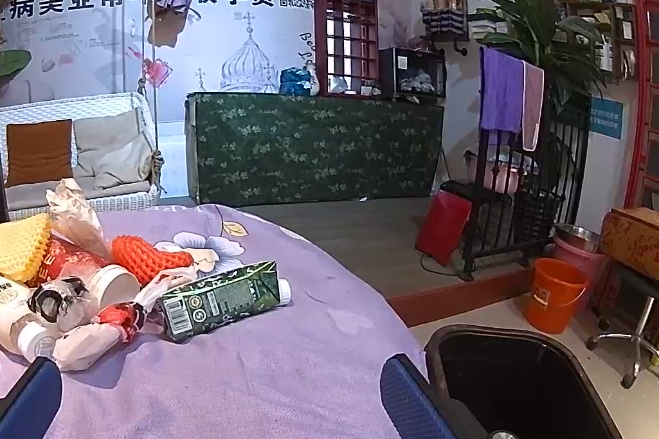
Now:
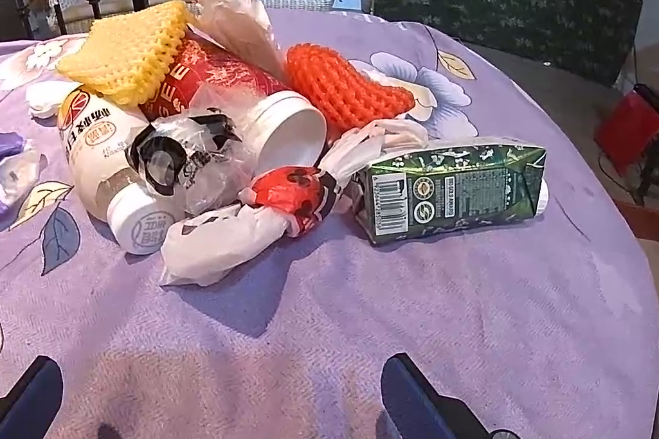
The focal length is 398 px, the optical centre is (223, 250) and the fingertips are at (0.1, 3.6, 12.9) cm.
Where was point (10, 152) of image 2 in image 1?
out of view
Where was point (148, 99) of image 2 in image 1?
[31, 277]
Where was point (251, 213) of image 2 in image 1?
[98, 326]
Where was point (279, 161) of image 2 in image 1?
[111, 302]
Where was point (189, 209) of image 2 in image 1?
[65, 329]
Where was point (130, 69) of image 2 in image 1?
[21, 258]
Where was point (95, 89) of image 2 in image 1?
out of view
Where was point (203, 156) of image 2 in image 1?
[70, 299]
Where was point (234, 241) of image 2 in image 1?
[92, 340]
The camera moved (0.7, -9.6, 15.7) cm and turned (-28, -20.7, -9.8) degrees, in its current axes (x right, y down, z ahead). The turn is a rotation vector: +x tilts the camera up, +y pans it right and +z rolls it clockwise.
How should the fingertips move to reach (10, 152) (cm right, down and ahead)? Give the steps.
Same point in image 1: out of view, so can't triangulate
Estimated depth ≈ 26.9 cm
Right of the camera ≈ -16.5 cm
Down from the camera ≈ -7.6 cm
Offset = (right, down, depth) − fingertips = (-16.5, -7.6, 26.9) − (0.1, 3.6, 12.9) = (-16.6, -11.2, 14.0) cm
Would closing now pinch that exact spot? no
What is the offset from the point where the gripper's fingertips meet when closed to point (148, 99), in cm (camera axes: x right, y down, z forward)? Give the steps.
Same point in image 1: (31, 277)
Lens distortion: too large to triangulate
Estimated depth ≈ 25.3 cm
Right of the camera ≈ -5.2 cm
Down from the camera ≈ -10.3 cm
Offset = (right, down, depth) − fingertips = (-5.2, -10.3, 25.3) − (0.1, 3.6, 12.9) = (-5.3, -13.9, 12.4) cm
Would closing now pinch that exact spot? no
